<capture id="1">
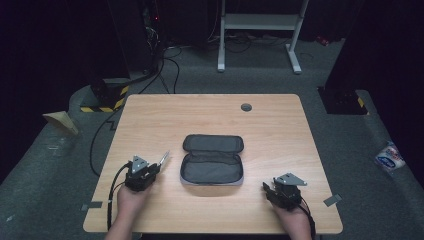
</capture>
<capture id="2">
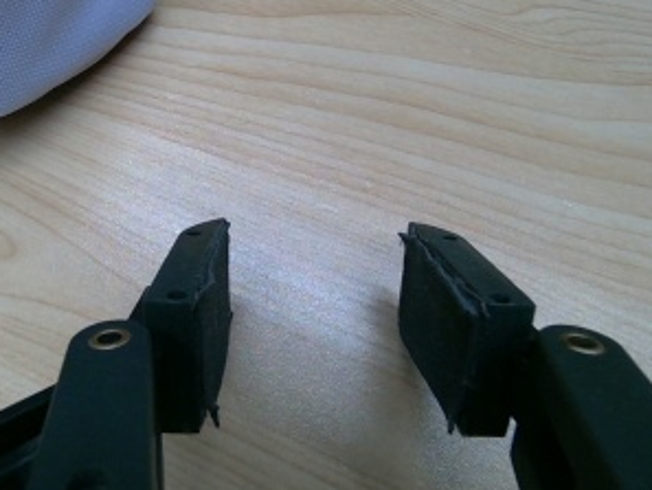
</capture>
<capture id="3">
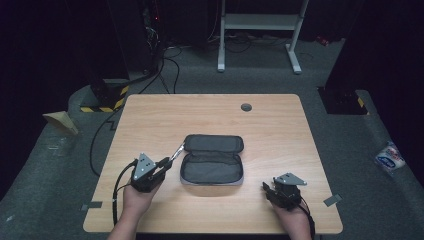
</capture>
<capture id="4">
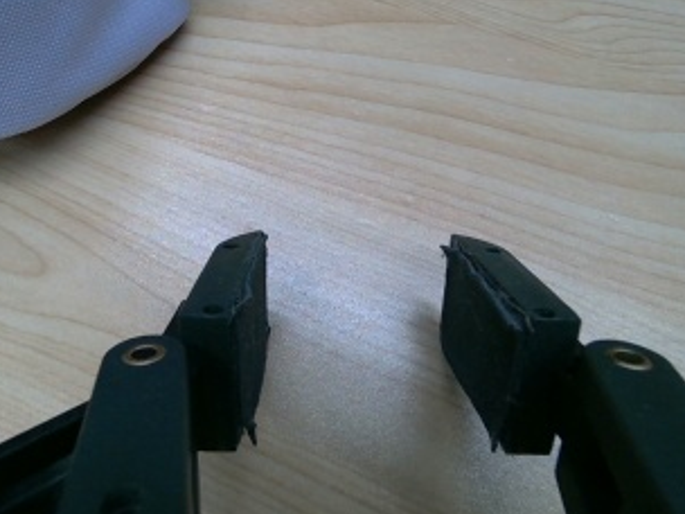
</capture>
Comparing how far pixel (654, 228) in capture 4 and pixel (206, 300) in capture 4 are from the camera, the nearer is pixel (206, 300) in capture 4.
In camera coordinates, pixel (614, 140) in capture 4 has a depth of 5.6 inches.
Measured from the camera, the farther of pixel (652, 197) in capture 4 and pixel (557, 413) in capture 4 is pixel (652, 197) in capture 4.
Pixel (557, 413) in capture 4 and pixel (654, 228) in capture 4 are 3.1 inches apart.
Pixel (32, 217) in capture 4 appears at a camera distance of 4.7 inches.
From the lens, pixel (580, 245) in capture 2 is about 5.0 inches away.
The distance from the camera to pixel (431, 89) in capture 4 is 5.9 inches.
